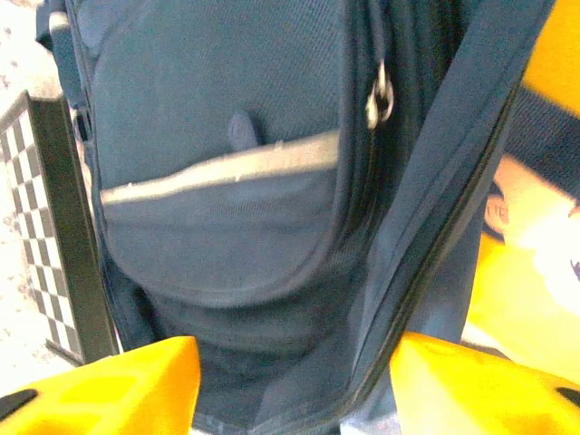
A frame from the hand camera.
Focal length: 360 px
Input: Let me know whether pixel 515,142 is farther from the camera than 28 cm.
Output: No
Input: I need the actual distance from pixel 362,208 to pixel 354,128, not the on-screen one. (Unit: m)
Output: Around 0.030 m
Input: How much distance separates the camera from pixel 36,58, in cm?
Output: Around 49.8 cm
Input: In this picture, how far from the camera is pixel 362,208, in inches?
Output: Around 5.3 in
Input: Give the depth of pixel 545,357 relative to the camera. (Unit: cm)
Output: Around 14.2 cm
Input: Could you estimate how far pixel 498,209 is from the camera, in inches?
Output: Around 5.6 in
